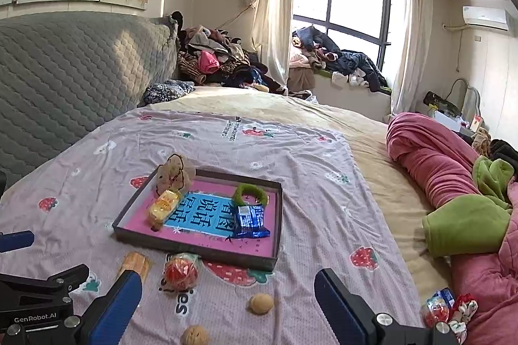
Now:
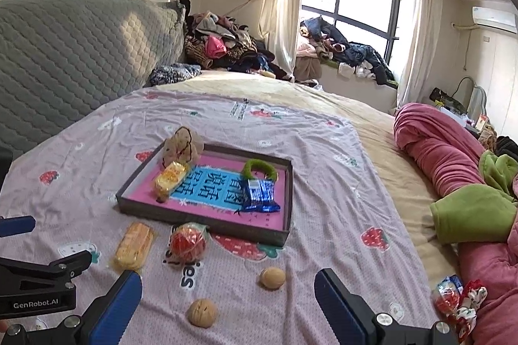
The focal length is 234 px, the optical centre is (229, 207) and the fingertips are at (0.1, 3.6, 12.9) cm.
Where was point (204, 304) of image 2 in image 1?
[196, 330]
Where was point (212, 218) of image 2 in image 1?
[204, 247]
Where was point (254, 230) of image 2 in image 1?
[244, 257]
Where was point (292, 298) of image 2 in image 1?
[280, 322]
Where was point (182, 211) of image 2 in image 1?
[176, 241]
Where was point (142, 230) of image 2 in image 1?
[138, 260]
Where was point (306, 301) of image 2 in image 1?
[294, 324]
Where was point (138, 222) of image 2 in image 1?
[134, 252]
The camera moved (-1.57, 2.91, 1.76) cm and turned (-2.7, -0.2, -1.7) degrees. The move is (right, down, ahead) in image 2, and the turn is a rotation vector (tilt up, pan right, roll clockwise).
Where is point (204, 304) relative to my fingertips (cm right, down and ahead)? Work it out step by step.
Same point in image 1: (196, 330)
Lens distortion: too large to triangulate
Depth by eye ≈ 24.9 cm
Right of the camera ≈ -2.9 cm
Down from the camera ≈ 11.1 cm
Offset = (right, down, depth) - fingertips = (-2.9, 11.1, 24.9) - (0.1, 3.6, 12.9) = (-3.0, 7.5, 12.0) cm
Between the fingers? no
